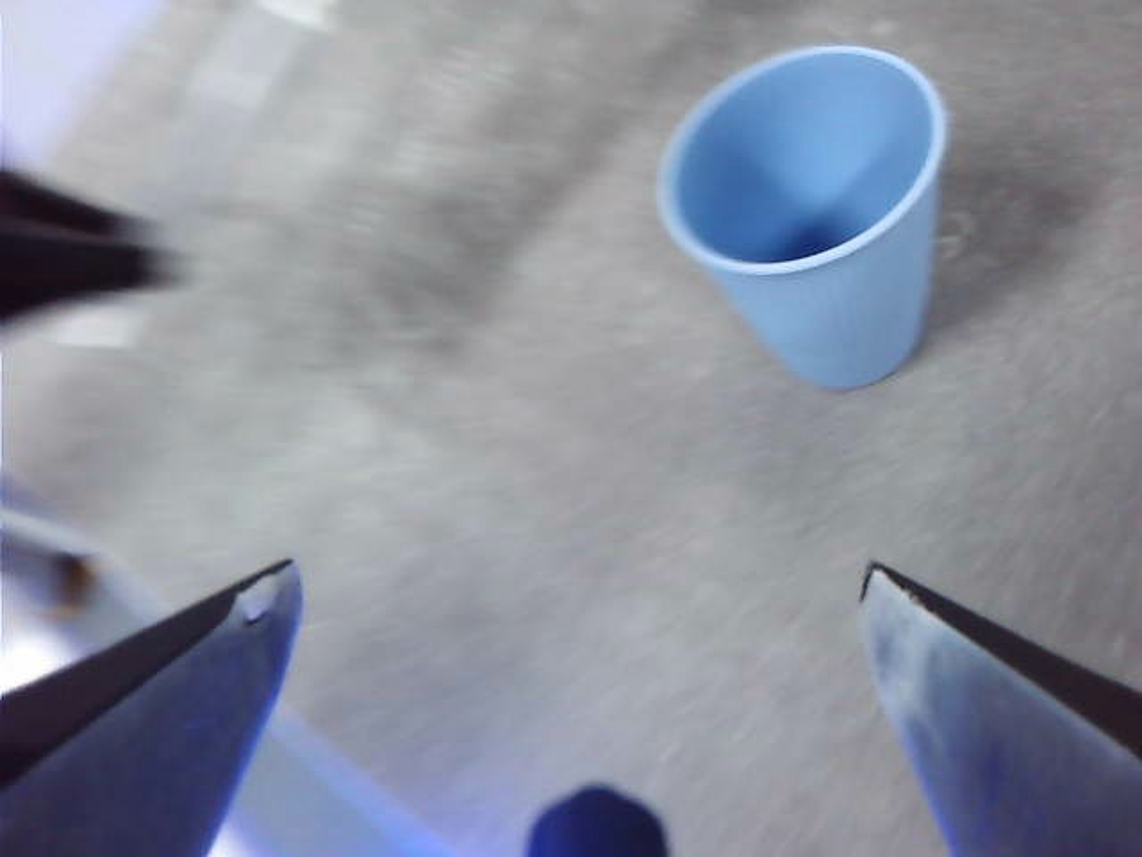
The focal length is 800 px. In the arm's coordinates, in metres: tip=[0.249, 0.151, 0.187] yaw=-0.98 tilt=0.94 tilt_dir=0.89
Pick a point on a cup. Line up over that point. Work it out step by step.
Cup: pixel (812, 204)
Going straight down, the gripper lands at: (773, 739)
Offset right in the picture ≈ 0.045 m
Offset up in the picture ≈ 0.172 m
Picture right, in the arm's axes = (cos(yaw), sin(yaw)) = (cos(-0.98), sin(-0.98)) = (0.557, -0.830)
Picture up, in the arm's axes = (-sin(yaw), cos(yaw)) = (0.830, 0.557)
Move = offset right × picture right + offset up × picture up = 0.045 × (0.557, -0.830) + 0.172 × (0.830, 0.557) = (0.168, 0.058) m
Goal = tip + move = (0.249, 0.151) + (0.168, 0.058) = (0.417, 0.209) m
Distance to move = √(0.168² + 0.058²) = 0.178 m
Lined up already (within 0.02 m)? 0.178 ≥ 0.02, so no
